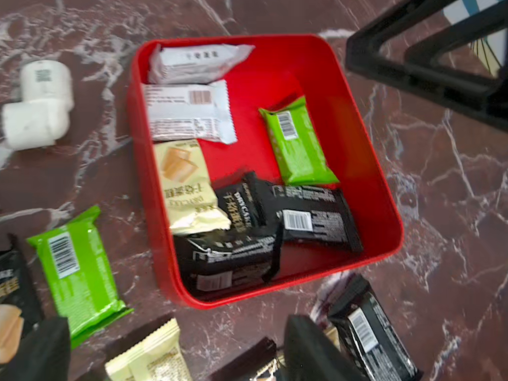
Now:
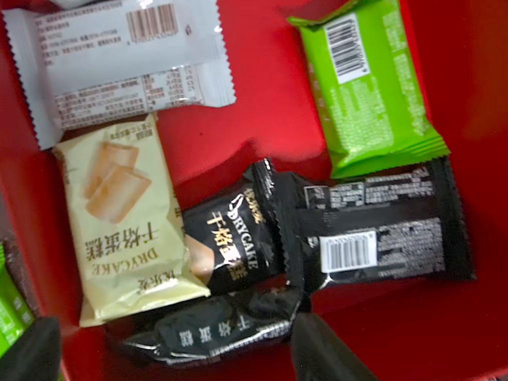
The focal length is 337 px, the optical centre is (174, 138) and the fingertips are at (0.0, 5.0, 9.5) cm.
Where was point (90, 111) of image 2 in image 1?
[167, 130]
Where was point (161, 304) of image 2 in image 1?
[203, 228]
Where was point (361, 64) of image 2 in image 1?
[294, 133]
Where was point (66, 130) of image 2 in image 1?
[152, 139]
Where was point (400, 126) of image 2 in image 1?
[315, 163]
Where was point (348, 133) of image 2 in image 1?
[291, 163]
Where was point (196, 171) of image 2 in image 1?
[216, 172]
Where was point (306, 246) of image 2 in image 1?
[275, 215]
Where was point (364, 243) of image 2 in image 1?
[305, 217]
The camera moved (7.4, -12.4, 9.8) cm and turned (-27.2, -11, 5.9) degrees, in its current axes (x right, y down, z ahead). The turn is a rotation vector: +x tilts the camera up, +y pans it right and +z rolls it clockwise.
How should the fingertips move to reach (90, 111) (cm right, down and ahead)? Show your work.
Match in image 1: (167, 130)
Lens distortion: small
With the camera's turn undone = (167, 130) rotated by (27.2, 11, -5.9) degrees = (227, -50)
Parallax in y = -50 - 111 = -161 px
Pixels from centre = -50 - 138 = -188 px
Depth = (focal length * move down - pixels from centre * move ahead) / parallax = (337 * (-12.4) - (-188) * 9.8) / (-161) = (-4178.8 - (-1842.4)) / (-161) = -2336.4 / (-161) = 14.5 cm
Right of the camera = (x - centre x) * depth / focal length = (90 - 174) * 14.5 / 337 = -3.6 cm
Down from the camera = (y - centre y) * depth / focal length = (111 - 138) * 14.5 / 337 = -1.2 cm
From the fingertips = (right, down, depth) - fingertips = (-3.6, -1.2, 14.5) - (0.0, 5.0, 9.5) = (-3.6, -6.2, 5.0) cm
Is that point where the fingertips would close? no
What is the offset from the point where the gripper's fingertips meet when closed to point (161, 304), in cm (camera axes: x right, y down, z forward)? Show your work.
Match in image 1: (203, 228)
Lens distortion: small
With the camera's turn undone = (203, 228) rotated by (27.2, 11, -5.9) degrees = (272, 58)
Parallax in y = 58 - 304 = -246 px
Pixels from centre = 58 - 138 = -80 px
Depth = (focal length * move down - pixels from centre * move ahead) / parallax = (337 * (-12.4) - (-80) * 9.8) / (-246) = (-4178.8 - (-784)) / (-246) = -3394.8 / (-246) = 13.8 cm
Right of the camera: about -0.6 cm
Down from the camera: about 6.4 cm
From the fingertips = (right, down, depth) - fingertips = (-0.6, 6.4, 13.8) - (0.0, 5.0, 9.5) = (-0.6, 1.4, 4.3) cm
Is that point where the fingertips would close? no
